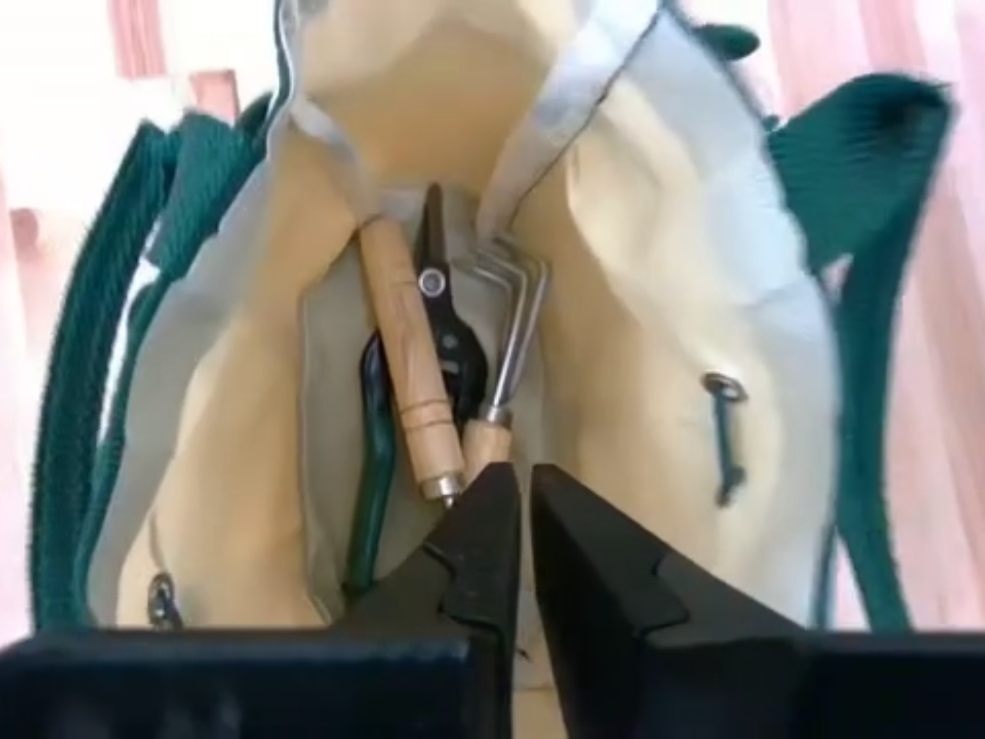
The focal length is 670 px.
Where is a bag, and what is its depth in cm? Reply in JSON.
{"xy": [665, 308], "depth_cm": 15.4}
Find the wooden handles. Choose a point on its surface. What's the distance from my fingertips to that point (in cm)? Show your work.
Where the fingertips would meet: pixel (527, 491), depth ≈ 11.0 cm
Wooden handles: pixel (415, 370), depth ≈ 21.9 cm
Forward = object depth - fingertip depth = 21.9 - 11.0 = 10.9 cm
Right of the fingertips ≈ -2.7 cm
Down from the fingertips ≈ -2.1 cm
Distance = sqrt(forward^2 + right^2 + down^2) = sqrt(10.9^2 + (-2.7)^2 + (-2.1)^2) = 11.4 cm
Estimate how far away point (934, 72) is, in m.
0.289
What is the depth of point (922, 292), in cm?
28.1
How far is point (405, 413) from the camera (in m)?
0.219
